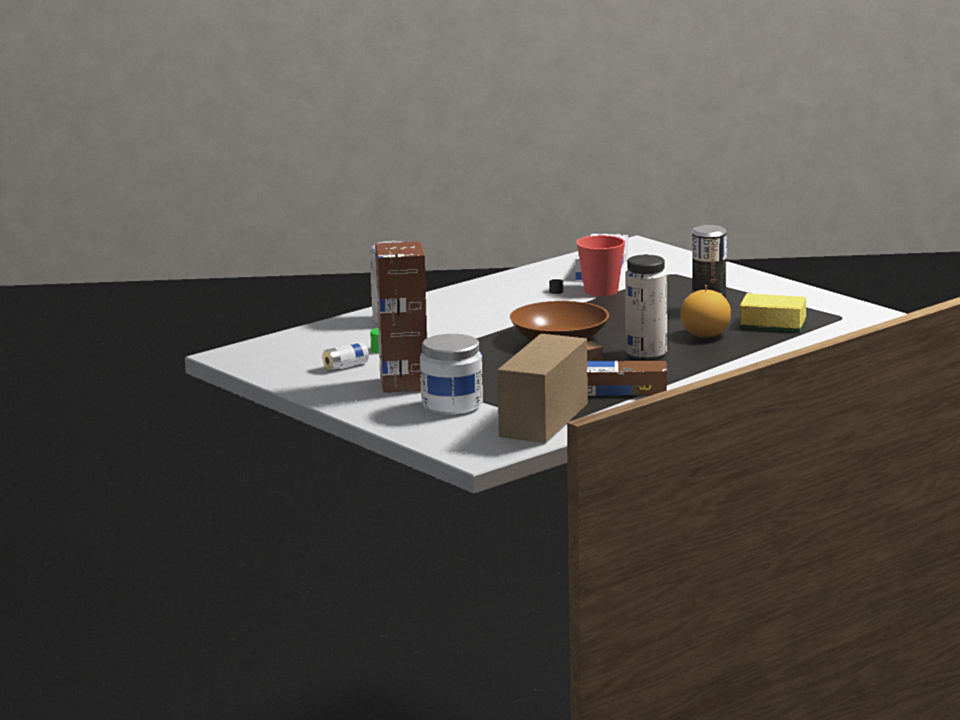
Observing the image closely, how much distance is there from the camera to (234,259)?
7699mm

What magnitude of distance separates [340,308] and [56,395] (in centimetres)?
94.5

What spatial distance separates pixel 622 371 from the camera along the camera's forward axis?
3.862 metres

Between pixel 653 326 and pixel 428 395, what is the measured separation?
38.6 centimetres

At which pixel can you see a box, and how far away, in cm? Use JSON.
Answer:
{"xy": [542, 387], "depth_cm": 367.6}

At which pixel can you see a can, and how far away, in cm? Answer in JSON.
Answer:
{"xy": [709, 258], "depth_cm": 417.3}

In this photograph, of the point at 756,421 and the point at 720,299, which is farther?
the point at 720,299

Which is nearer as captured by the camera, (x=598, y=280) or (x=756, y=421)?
(x=756, y=421)

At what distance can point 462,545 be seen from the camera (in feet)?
19.104

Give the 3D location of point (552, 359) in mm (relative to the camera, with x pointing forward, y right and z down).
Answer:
(3728, 99, -1)

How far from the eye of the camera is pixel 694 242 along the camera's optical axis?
13.711 feet

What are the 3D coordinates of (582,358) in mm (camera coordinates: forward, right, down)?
(3803, 143, -2)

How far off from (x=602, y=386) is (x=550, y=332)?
19.9cm

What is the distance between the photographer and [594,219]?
7712mm

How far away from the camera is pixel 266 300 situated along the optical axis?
7.503 m

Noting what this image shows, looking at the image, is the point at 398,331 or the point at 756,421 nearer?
the point at 756,421

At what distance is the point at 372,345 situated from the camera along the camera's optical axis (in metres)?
4.084

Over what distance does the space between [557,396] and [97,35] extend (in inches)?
158.89

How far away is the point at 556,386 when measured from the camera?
371.6 cm
